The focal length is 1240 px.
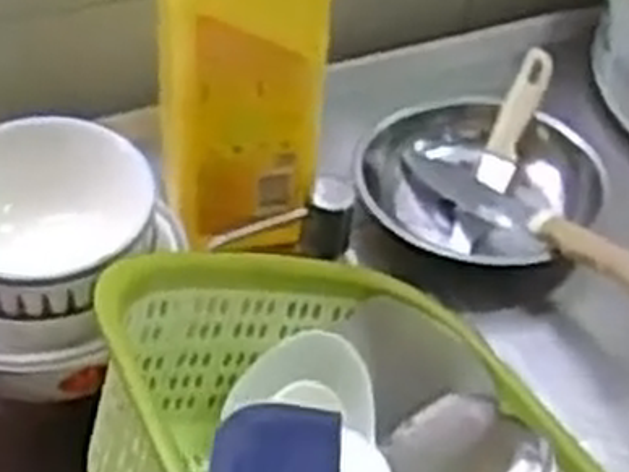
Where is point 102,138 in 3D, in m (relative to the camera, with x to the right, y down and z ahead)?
(-0.111, -0.051, 0.640)

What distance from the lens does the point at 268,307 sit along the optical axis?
655 millimetres

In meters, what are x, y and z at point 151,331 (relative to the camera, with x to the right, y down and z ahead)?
(-0.080, 0.046, 0.609)

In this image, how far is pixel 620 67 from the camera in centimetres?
83.3

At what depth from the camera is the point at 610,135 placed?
0.866 metres

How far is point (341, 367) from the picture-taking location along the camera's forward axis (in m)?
0.658

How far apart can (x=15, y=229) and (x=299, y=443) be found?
0.716 ft

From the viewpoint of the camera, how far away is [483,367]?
665mm

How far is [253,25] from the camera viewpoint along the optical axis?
0.625 m

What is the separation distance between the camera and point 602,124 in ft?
2.863

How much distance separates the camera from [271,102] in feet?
2.201

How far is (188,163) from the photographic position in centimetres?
68.9

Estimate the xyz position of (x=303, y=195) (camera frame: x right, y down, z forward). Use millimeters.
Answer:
(-7, -23, 709)
